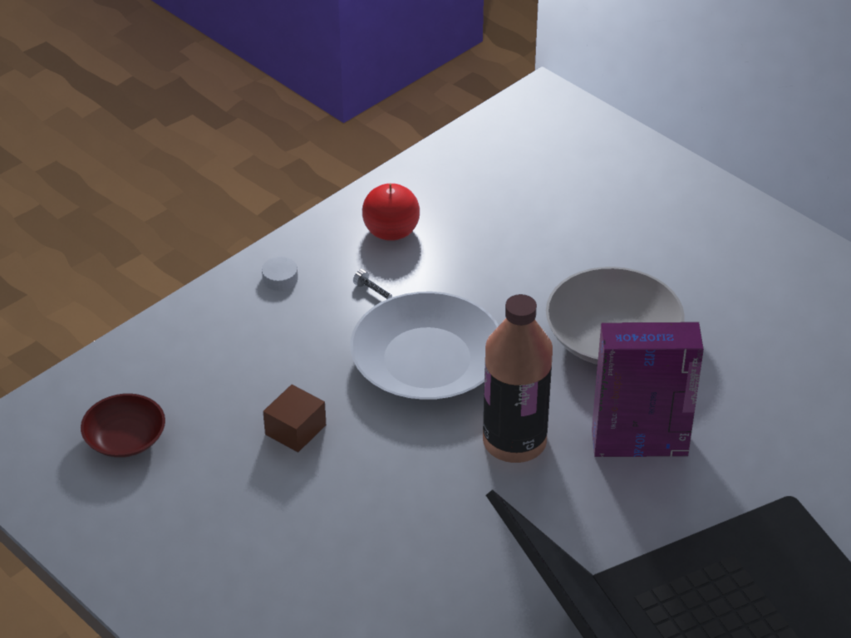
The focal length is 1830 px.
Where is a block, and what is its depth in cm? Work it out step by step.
Location: (294, 418)
Edges: (273, 439), (315, 397)
Size in the image = sqrt((315 - 273)^2 + (439 - 397)^2) = 59 px
Physical size: about 6.1 cm
Depth = focal length * physical size / size in the image = 1830 * 6.1 / 59 = 189.2 cm
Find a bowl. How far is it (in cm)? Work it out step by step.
Location: (123, 424)
Edges: (81, 425), (164, 425)
Size in the image = 164 - 81 = 83 px
Physical size: about 8.4 cm
Depth = focal length * physical size / size in the image = 1830 * 8.4 / 83 = 185.2 cm
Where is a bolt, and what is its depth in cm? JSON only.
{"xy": [364, 280], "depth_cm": 203.3}
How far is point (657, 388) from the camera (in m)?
1.79
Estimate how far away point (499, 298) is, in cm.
202.9
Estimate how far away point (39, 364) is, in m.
2.85
